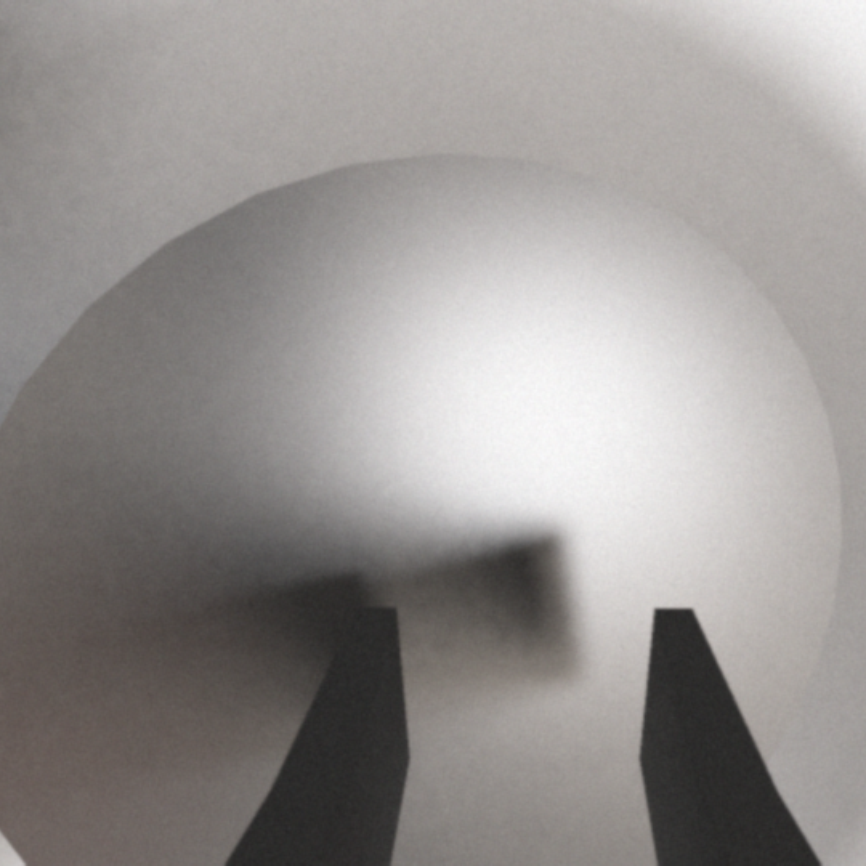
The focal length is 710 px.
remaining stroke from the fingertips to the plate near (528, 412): 1.7 cm
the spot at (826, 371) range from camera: 9.7 cm
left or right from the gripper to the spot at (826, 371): right
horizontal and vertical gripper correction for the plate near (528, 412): right 0.0 cm, up 2.7 cm
